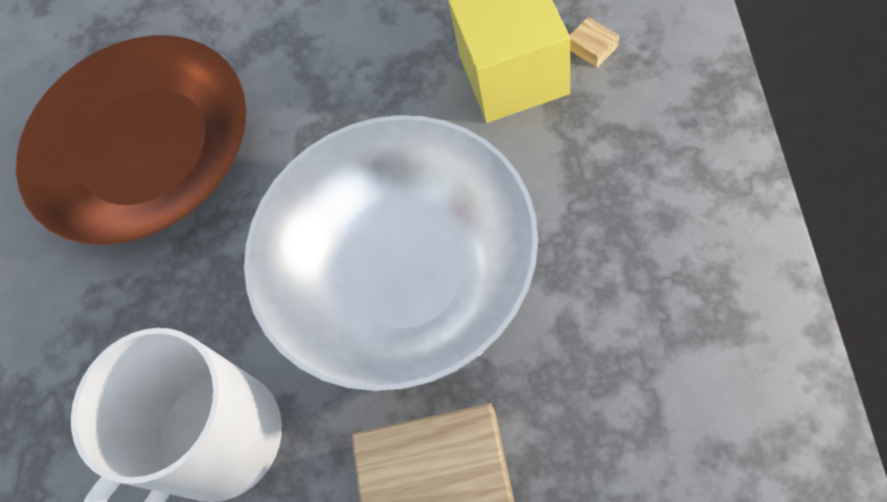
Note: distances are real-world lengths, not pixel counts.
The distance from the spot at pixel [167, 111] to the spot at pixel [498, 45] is 10.3 inches.
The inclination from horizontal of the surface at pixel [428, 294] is 0 degrees.
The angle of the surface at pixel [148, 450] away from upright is 0 degrees.
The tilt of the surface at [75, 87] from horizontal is 25 degrees.
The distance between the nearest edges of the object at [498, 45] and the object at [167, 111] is 6.2 inches.
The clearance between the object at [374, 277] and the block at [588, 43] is 4.9 inches.
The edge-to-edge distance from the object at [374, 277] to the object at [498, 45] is 1.5 inches.
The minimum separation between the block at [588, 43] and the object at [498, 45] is 0.5 inches.
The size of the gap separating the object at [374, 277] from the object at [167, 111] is 2.7 inches.
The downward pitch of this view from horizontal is 65 degrees.
